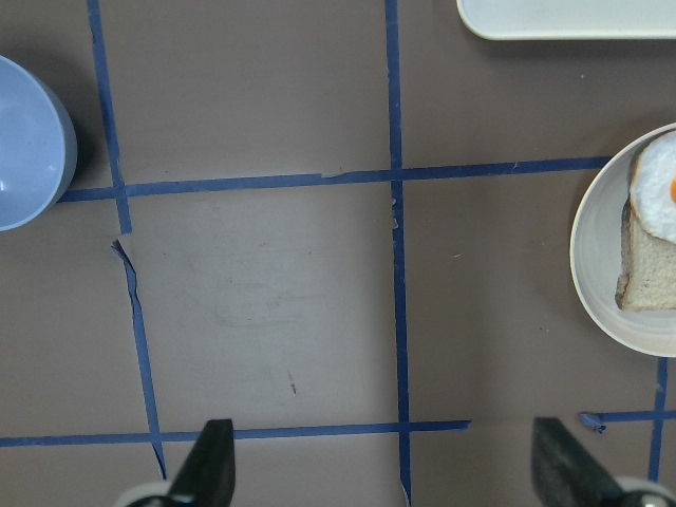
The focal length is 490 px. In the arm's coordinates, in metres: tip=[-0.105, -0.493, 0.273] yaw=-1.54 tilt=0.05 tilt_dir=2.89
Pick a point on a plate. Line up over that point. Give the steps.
Plate: pixel (646, 332)
Going straight down, the gripper lands at: (361, 269)
Error right in the image ≈ 0.252 m
Error up in the image ≈ -0.060 m
Image right, in the arm's axes = (cos(yaw), sin(yaw)) = (cos(-1.54), sin(-1.54)) = (0.031, -1.000)
Image up, in the arm's axes = (-sin(yaw), cos(yaw)) = (1.000, 0.031)
Move = error right × image right + error up × image up = 0.252 × (0.031, -1.000) + (-0.060) × (1.000, 0.031) = (-0.052, -0.254) m
Target = tip + move = (-0.105, -0.493) + (-0.052, -0.254) = (-0.157, -0.747) m
Distance to move = √((-0.052)² + (-0.254)²) = 0.259 m
Lined up before the move (within 0.02 m)? 0.259 ≥ 0.02, so no
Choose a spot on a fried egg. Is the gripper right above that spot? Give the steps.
Fried egg: pixel (653, 182)
Going straight down, the gripper lands at: (361, 269)
Error right in the image ≈ 0.233 m
Error up in the image ≈ 0.073 m
Image right, in the arm's axes = (cos(yaw), sin(yaw)) = (cos(-1.54), sin(-1.54)) = (0.031, -1.000)
Image up, in the arm's axes = (-sin(yaw), cos(yaw)) = (1.000, 0.031)
Move = error right × image right + error up × image up = 0.233 × (0.031, -1.000) + 0.073 × (1.000, 0.031) = (0.080, -0.231) m
Target = tip + move = (-0.105, -0.493) + (0.080, -0.231) = (-0.025, -0.724) m
Distance to move = √(0.080² + (-0.231)²) = 0.244 m
Lined up (within 0.02 m)? 0.244 ≥ 0.02, so no
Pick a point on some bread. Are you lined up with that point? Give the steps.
Bread: pixel (646, 284)
Going straight down, the gripper lands at: (361, 269)
Error right in the image ≈ 0.242 m
Error up in the image ≈ -0.013 m
Image right, in the arm's axes = (cos(yaw), sin(yaw)) = (cos(-1.54), sin(-1.54)) = (0.031, -1.000)
Image up, in the arm's axes = (-sin(yaw), cos(yaw)) = (1.000, 0.031)
Move = error right × image right + error up × image up = 0.242 × (0.031, -1.000) + (-0.013) × (1.000, 0.031) = (-0.005, -0.242) m
Target = tip + move = (-0.105, -0.493) + (-0.005, -0.242) = (-0.110, -0.735) m
Distance to move = √((-0.005)² + (-0.242)²) = 0.242 m
Lined up (within 0.02 m)? 0.242 ≥ 0.02, so no
